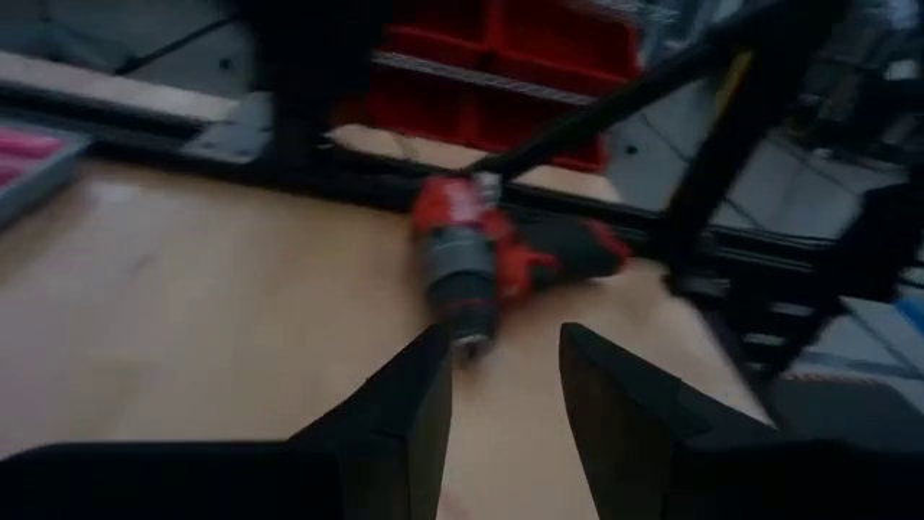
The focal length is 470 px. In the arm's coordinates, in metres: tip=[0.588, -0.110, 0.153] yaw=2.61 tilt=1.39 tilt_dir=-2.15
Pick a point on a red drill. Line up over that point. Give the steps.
Red drill: pixel (484, 260)
Where the gripper would land: below the picture
Offset right in the picture ≈ 0.021 m
Offset up in the picture ≈ 0.176 m
Picture right, in the arm's axes = (cos(yaw), sin(yaw)) = (cos(2.61), sin(2.61)) = (-0.862, 0.507)
Picture up, in the arm's axes = (-sin(yaw), cos(yaw)) = (-0.507, -0.862)
Move = offset right · picture right + offset up · picture up = 0.021 · (-0.862, 0.507) + 0.176 · (-0.507, -0.862) = (-0.107, -0.141) m
New position = tip + move = (0.588, -0.110) + (-0.107, -0.141) = (0.481, -0.251) m
Distance to move = √((-0.107)² + (-0.141)²) = 0.177 m
Already lined up (within 0.02 m)? 0.177 ≥ 0.02, so no
